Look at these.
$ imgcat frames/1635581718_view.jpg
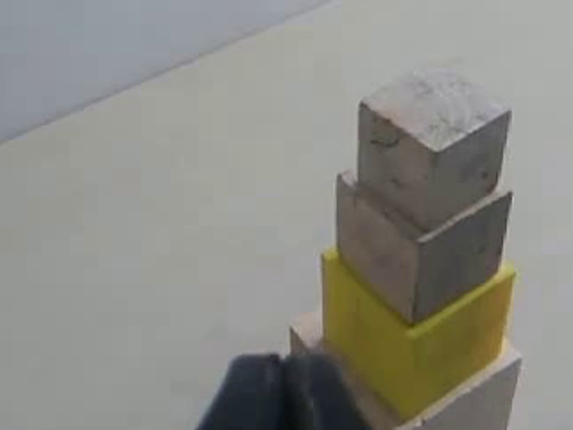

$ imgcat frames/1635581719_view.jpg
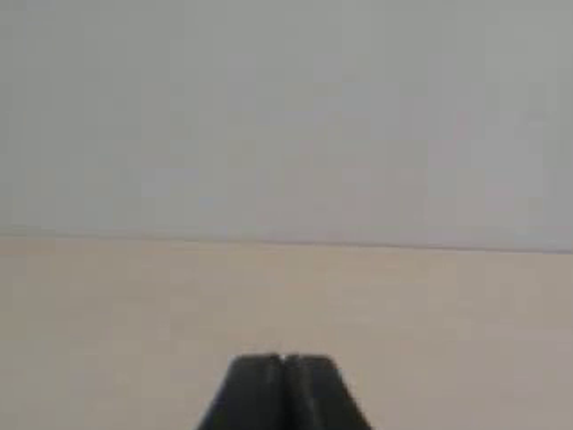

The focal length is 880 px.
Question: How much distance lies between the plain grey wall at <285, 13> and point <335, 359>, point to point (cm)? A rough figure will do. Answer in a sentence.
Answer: The distance from the plain grey wall at <285, 13> to point <335, 359> is 26 centimeters.

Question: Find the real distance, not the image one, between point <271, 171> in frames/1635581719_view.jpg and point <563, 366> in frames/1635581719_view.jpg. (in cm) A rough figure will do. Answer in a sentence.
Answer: The actual distance between point <271, 171> in frames/1635581719_view.jpg and point <563, 366> in frames/1635581719_view.jpg is close to 28 centimeters.

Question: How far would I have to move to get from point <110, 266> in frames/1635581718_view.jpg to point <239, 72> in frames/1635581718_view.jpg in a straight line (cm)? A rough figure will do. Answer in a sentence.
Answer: The distance from point <110, 266> in frames/1635581718_view.jpg to point <239, 72> in frames/1635581718_view.jpg is 22 centimeters.

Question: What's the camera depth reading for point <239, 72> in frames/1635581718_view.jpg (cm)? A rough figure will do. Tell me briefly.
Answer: Point <239, 72> in frames/1635581718_view.jpg is at a depth of 72 centimeters.

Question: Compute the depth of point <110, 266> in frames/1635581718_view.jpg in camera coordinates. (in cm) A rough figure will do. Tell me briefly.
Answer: Point <110, 266> in frames/1635581718_view.jpg is at a depth of 58 centimeters.

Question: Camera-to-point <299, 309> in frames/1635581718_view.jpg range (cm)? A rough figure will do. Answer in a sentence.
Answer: Point <299, 309> in frames/1635581718_view.jpg lies at roughly 55 centimeters from the camera.

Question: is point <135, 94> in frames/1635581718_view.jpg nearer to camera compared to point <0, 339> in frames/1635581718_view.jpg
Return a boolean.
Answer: False

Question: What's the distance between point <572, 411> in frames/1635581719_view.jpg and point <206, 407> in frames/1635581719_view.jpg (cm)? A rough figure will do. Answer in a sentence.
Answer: The 3D distance between point <572, 411> in frames/1635581719_view.jpg and point <206, 407> in frames/1635581719_view.jpg comes to 24 centimeters.

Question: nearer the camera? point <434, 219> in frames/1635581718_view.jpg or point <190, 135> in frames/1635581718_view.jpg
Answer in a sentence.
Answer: Checking point <434, 219> in frames/1635581718_view.jpg against point <190, 135> in frames/1635581718_view.jpg, the one with less depth is point <434, 219> in frames/1635581718_view.jpg.

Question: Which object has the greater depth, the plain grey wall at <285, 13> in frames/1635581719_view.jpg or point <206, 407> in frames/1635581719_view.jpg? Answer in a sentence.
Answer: Of the plain grey wall at <285, 13> in frames/1635581719_view.jpg and point <206, 407> in frames/1635581719_view.jpg, the one farther from the camera is the plain grey wall at <285, 13> in frames/1635581719_view.jpg.

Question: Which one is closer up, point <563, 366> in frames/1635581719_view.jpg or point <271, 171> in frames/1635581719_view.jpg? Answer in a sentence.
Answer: In the comparison between point <563, 366> in frames/1635581719_view.jpg and point <271, 171> in frames/1635581719_view.jpg, the closer to the camera is point <563, 366> in frames/1635581719_view.jpg.

